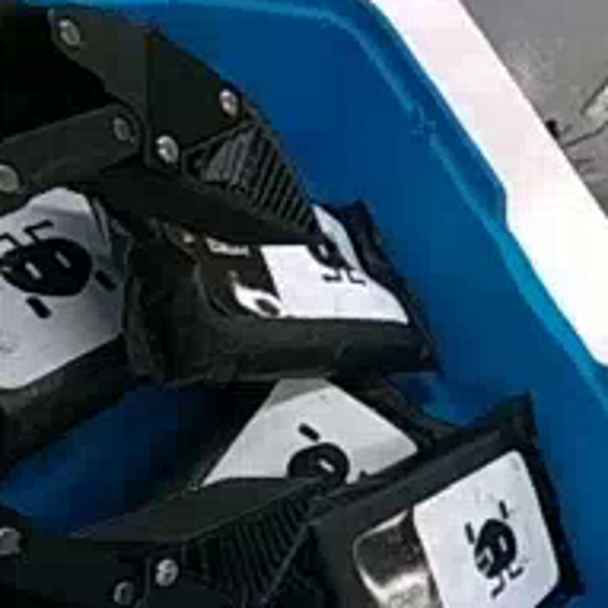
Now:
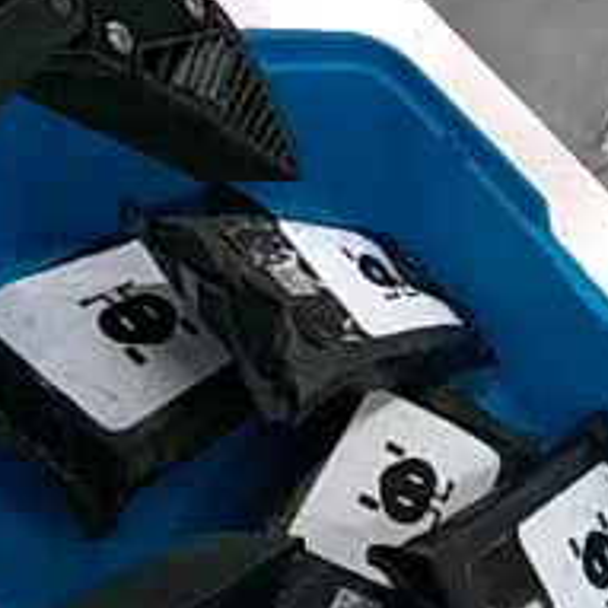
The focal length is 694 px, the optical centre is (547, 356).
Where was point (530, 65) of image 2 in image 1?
[529, 11]
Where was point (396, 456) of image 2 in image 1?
[309, 440]
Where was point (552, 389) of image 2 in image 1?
[484, 383]
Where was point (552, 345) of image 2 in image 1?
[490, 340]
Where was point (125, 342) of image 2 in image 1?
[28, 291]
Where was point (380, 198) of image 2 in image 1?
[336, 157]
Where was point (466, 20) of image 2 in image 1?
out of view
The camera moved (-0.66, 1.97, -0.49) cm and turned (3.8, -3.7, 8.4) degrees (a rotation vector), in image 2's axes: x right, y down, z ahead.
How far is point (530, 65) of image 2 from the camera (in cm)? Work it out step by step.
Same point in image 1: (529, 11)
Lens distortion: small
Without the rotation = (529, 11) rotated by (-3.8, 3.7, -8.4) degrees = (528, 70)
Parallax in y = 70 - 65 = 5 px, too small to triangulate
Depth: about 235.6 cm
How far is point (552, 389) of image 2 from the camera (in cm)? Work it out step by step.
Same point in image 1: (484, 383)
Lens distortion: small
Without the rotation = (484, 383) rotated by (-3.8, 3.7, -8.4) degrees = (537, 435)
Parallax in y = 435 - 389 = 46 px
Pixels from centre = 435 - 356 = 79 px
Depth = (focal length * move down - pixels from centre * move ahead) / parallax = (694 * 1.97 - 79 * (-0.49)) / 46 = (1367.18 - (-38.71)) / 46 = 1405.89 / 46 = 30.6 cm
